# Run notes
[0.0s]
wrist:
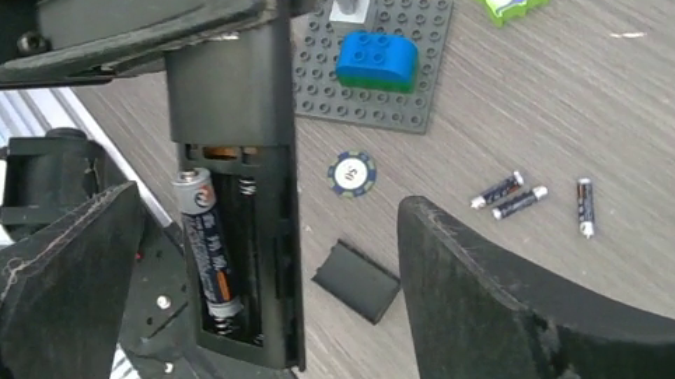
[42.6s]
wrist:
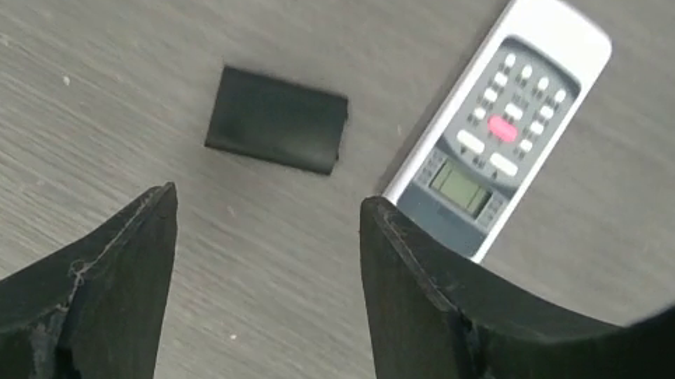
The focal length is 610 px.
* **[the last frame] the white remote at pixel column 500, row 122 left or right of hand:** right
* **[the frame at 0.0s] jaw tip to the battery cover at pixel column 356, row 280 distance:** 34 centimeters
